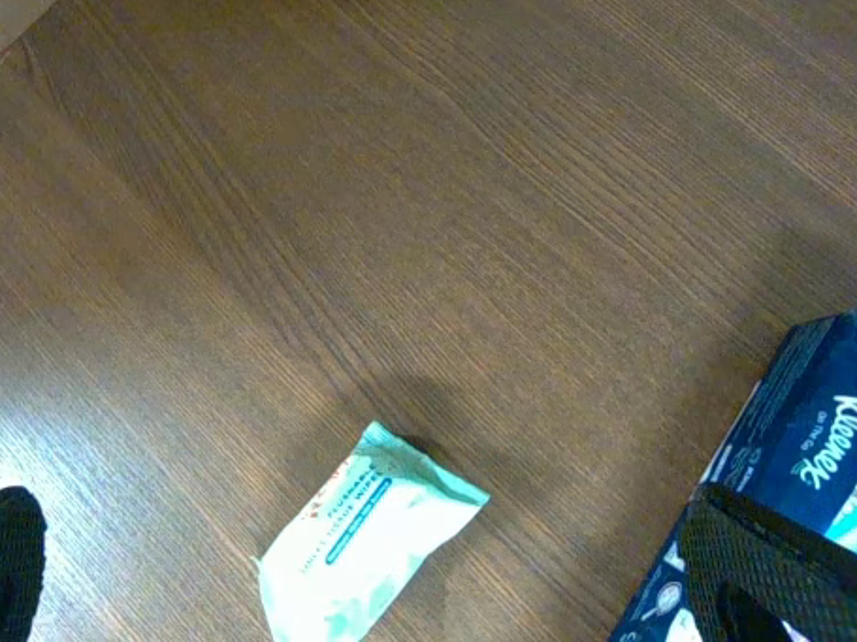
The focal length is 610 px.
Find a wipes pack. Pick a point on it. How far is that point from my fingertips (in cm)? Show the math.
Where the fingertips would meet: pixel (379, 521), depth ~ 9.5 cm
Wipes pack: pixel (390, 507), depth ~ 28.8 cm
Forward = object depth - fingertip depth = 28.8 - 9.5 = 19.3 cm
Right of the fingertips ~ 0.3 cm
Down from the fingertips ~ 6.2 cm
Total distance = sqrt(forward**2 + right**2 + down**2) = sqrt(19.3**2 + 0.3**2 + 6.2**2) = 20.3 cm
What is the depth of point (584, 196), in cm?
35.5
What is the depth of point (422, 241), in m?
0.360
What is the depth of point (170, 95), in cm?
39.9
